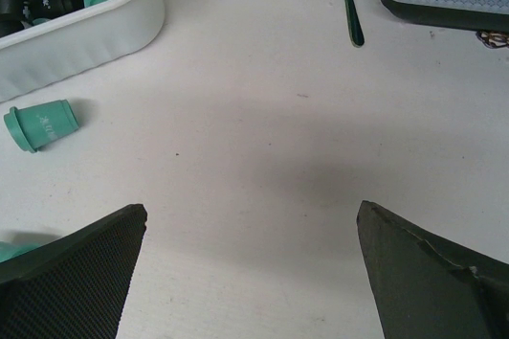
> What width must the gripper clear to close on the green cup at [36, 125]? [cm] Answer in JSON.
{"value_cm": 2.9}
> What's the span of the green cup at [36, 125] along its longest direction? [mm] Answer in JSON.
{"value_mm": 44}
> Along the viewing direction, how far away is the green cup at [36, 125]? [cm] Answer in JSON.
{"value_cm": 27.0}
